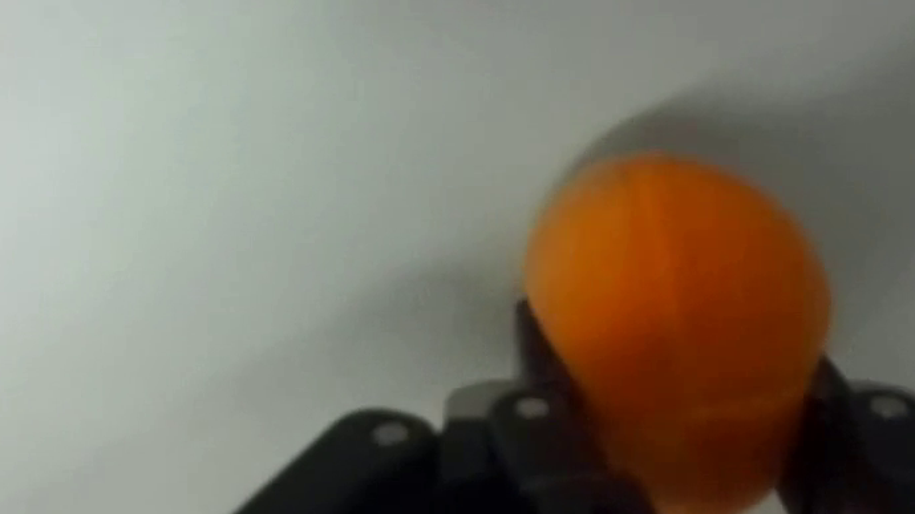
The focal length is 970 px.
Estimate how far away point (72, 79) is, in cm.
16.1
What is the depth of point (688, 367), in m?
0.138
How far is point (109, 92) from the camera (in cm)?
16.2
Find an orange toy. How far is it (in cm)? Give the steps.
Location: (672, 270)
Edges: (612, 162), (775, 481)
Size in pixels = √((775 - 612)² + (481 - 162)²) = 358 px
Actual size ≈ 5.5 cm
Distance = focal length · actual size / size in pixels = 970 · 5.5 / 358 = 14.9 cm
